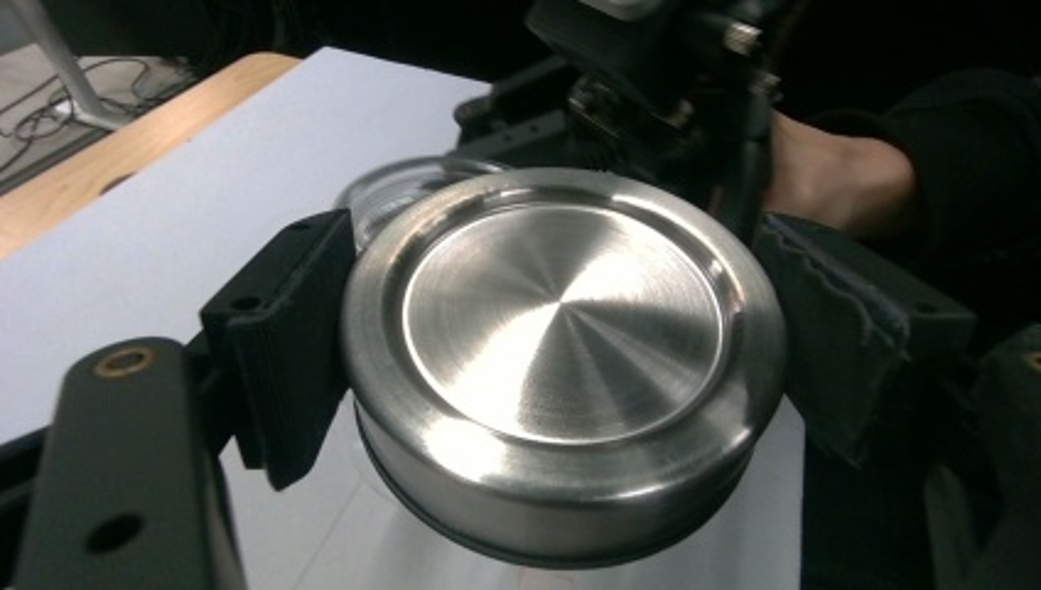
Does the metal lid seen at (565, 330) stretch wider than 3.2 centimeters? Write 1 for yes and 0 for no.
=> 1
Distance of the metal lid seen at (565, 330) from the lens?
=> Close to 0.085 meters.
